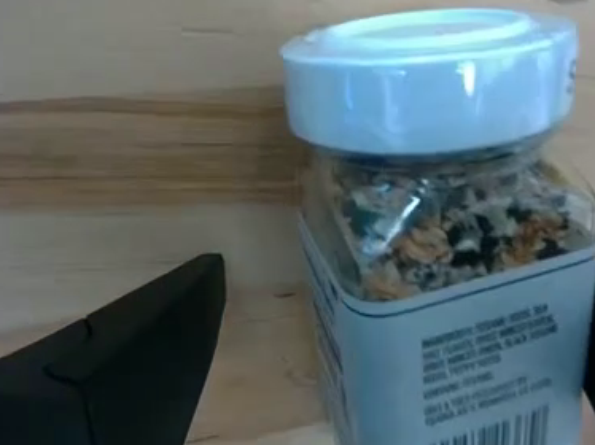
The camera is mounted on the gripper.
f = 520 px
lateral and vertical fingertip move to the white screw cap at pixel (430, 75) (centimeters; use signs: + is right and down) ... (0, -5)
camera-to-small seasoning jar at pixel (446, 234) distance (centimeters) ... 7
